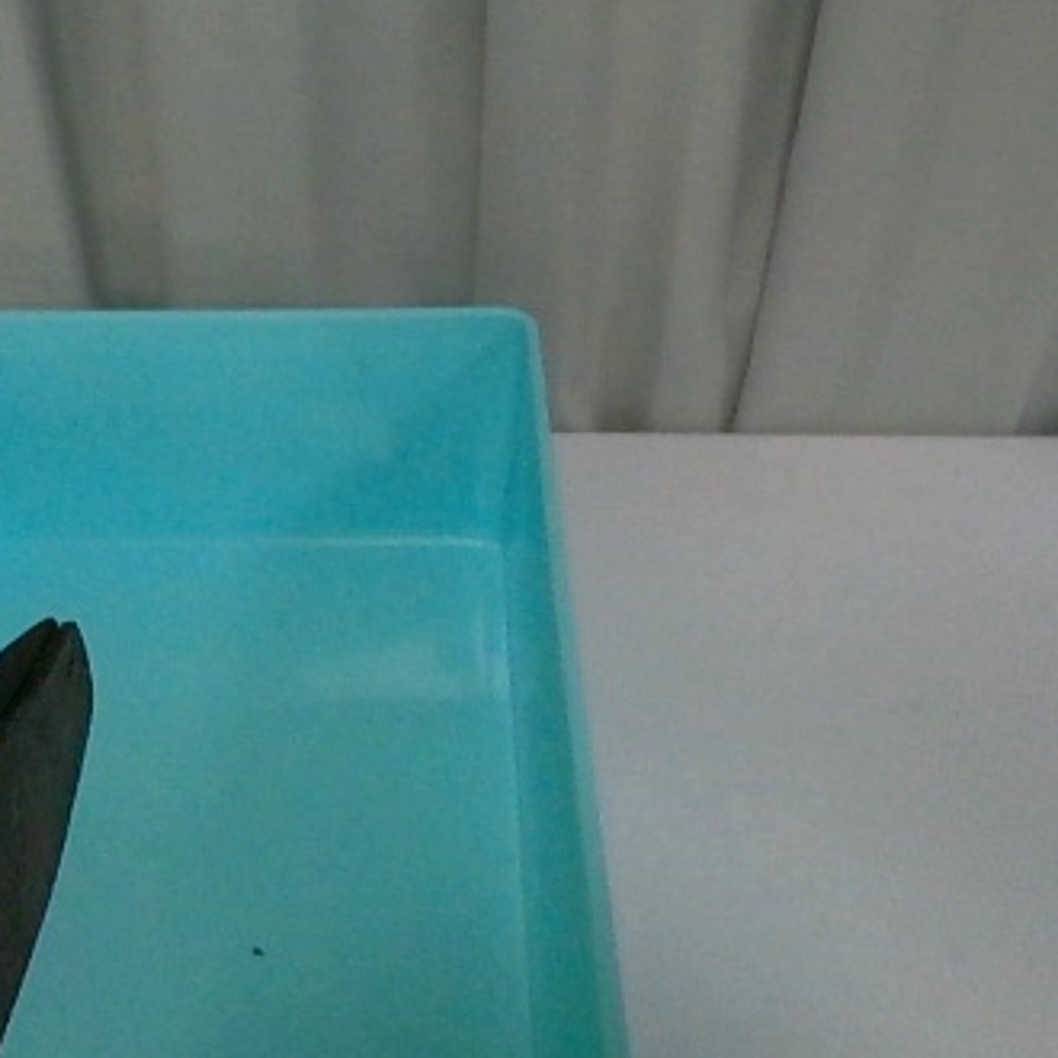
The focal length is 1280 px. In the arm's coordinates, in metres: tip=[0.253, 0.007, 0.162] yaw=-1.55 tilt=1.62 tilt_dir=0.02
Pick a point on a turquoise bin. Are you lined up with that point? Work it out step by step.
Turquoise bin: pixel (549, 636)
Spot straight below the gripper: below the picture
Gap right in the picture ≈ 0.016 m
Gap up in the picture ≈ 0.190 m
Picture right, in the arm's axes = (cos(yaw), sin(yaw)) = (cos(-1.55), sin(-1.55)) = (0.021, -1.000)
Picture up, in the arm's axes = (-sin(yaw), cos(yaw)) = (1.000, 0.021)
Move = gap right × picture right + gap up × picture up = 0.016 × (0.021, -1.000) + 0.190 × (1.000, 0.021) = (0.190, -0.012) m
Goal = tip + move = (0.253, 0.007) + (0.190, -0.012) = (0.443, -0.005) m
Length of the move = √(0.190² + (-0.012)²) = 0.190 m
Lined up (within 0.02 m)? 0.190 ≥ 0.02, so no
